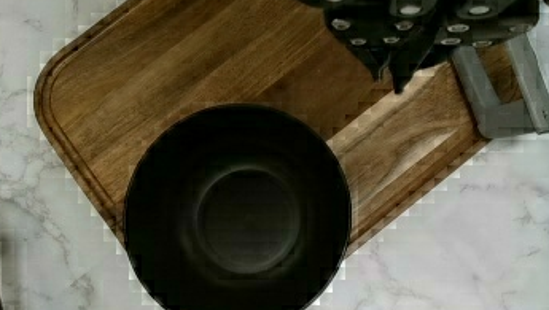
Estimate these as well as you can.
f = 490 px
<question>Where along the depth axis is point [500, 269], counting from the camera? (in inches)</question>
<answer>16.4 in</answer>
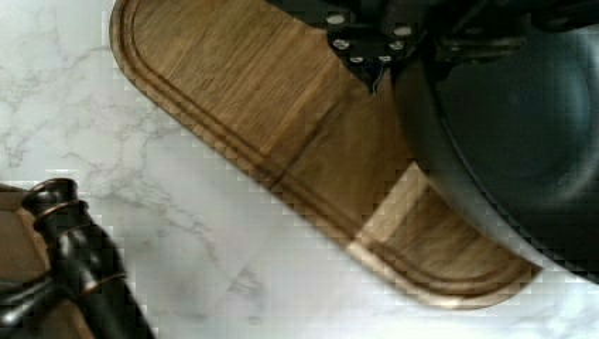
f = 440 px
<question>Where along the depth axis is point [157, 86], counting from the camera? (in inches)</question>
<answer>11.0 in</answer>
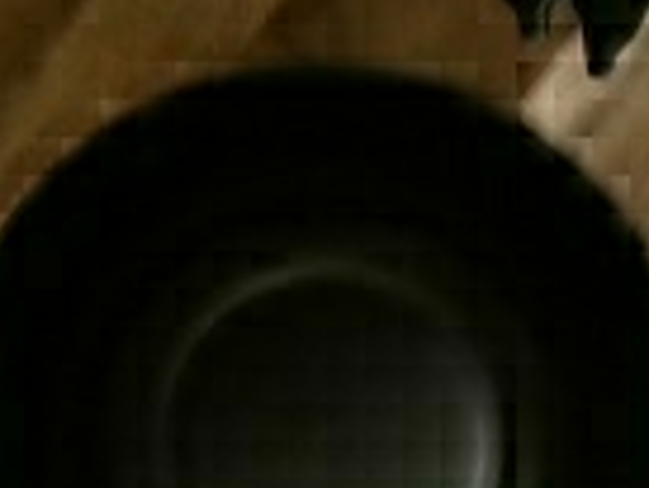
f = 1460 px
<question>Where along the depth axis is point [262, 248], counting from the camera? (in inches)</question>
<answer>15.1 in</answer>
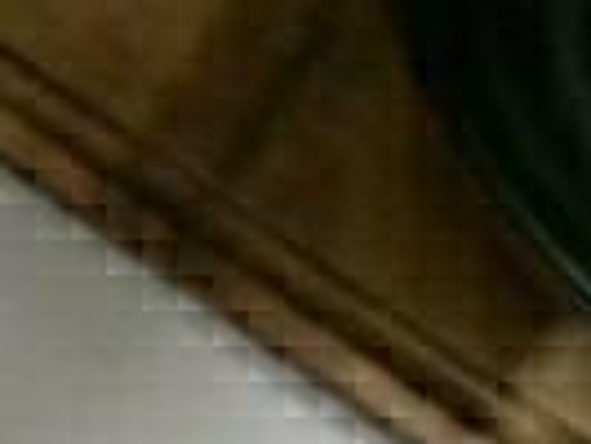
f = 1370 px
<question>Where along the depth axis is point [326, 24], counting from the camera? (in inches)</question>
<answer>9.2 in</answer>
